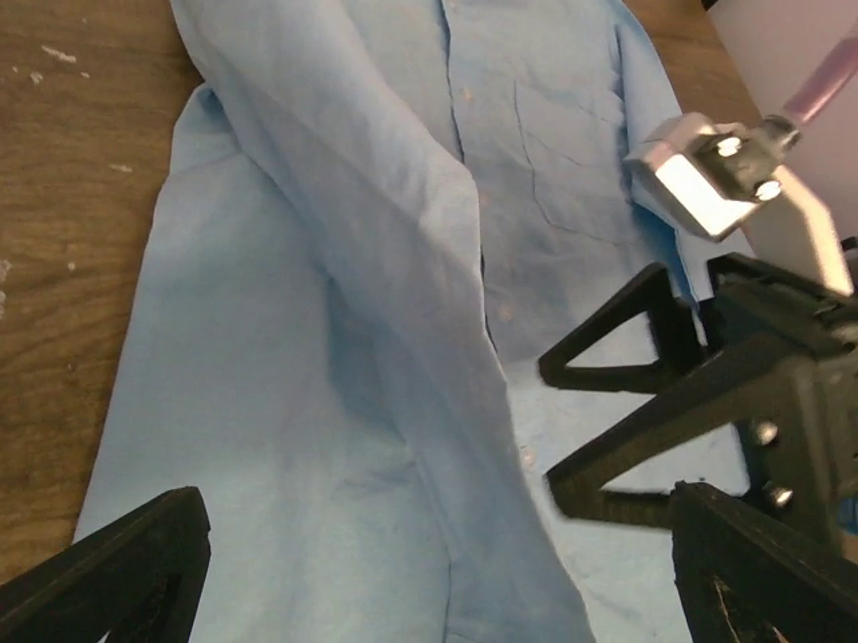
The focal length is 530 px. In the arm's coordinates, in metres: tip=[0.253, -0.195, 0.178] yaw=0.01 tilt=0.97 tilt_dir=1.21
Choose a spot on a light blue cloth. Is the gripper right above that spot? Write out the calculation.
Light blue cloth: pixel (314, 375)
Spot straight below the gripper: (267, 550)
Offset right in the picture ≈ 0.014 m
Offset up in the picture ≈ 0.082 m
Picture right, in the arm's axes = (cos(yaw), sin(yaw)) = (cos(0.01), sin(0.01)) = (1.000, 0.010)
Picture up, in the arm's axes = (-sin(yaw), cos(yaw)) = (-0.010, 1.000)
Move = offset right * picture right + offset up * picture up = 0.014 * (1.000, 0.010) + 0.082 * (-0.010, 1.000) = (0.013, 0.082) m
Goal = tip + move = (0.253, -0.195) + (0.013, 0.082) = (0.266, -0.113) m
Length of the move = sqrt(0.013^2 + 0.082^2) = 0.083 m
Lined up (within 0.02 m)? 0.083 >= 0.02, so no
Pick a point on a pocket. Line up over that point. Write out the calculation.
Pocket: pixel (573, 141)
Spot straight below the gripper: (267, 550)
Offset right in the picture ≈ 0.211 m
Offset up in the picture ≈ 0.320 m
Picture right, in the arm's axes = (cos(yaw), sin(yaw)) = (cos(0.01), sin(0.01)) = (1.000, 0.010)
Picture up, in the arm's axes = (-sin(yaw), cos(yaw)) = (-0.010, 1.000)
Move = offset right * picture right + offset up * picture up = 0.211 * (1.000, 0.010) + 0.320 * (-0.010, 1.000) = (0.208, 0.322) m
Goal = tip + move = (0.253, -0.195) + (0.208, 0.322) = (0.461, 0.127) m
Length of the move = sqrt(0.208^2 + 0.322^2) = 0.383 m
Lined up already (within 0.02 m)? 0.383 >= 0.02, so no
